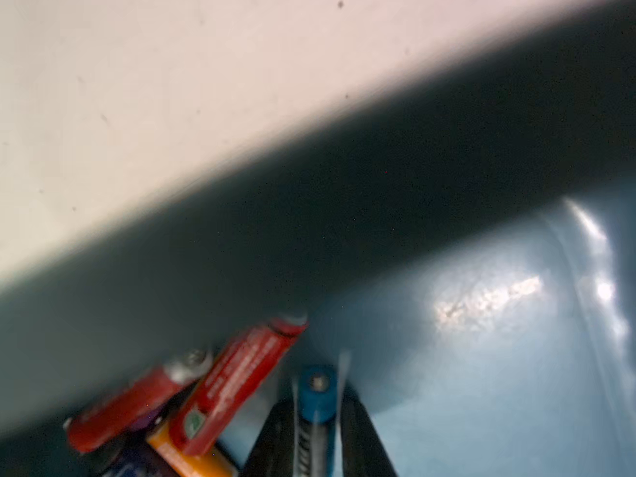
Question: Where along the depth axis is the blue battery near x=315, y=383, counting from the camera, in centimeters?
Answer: approx. 8.2 centimeters

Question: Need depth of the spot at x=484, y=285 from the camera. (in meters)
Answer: approx. 0.077 meters

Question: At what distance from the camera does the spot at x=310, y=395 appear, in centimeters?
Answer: approx. 8.1 centimeters

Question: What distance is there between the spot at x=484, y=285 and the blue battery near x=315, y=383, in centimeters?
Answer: approx. 4.6 centimeters

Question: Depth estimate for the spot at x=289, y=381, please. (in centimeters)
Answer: approx. 8.5 centimeters

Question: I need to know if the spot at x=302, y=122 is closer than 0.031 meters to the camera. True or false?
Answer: false

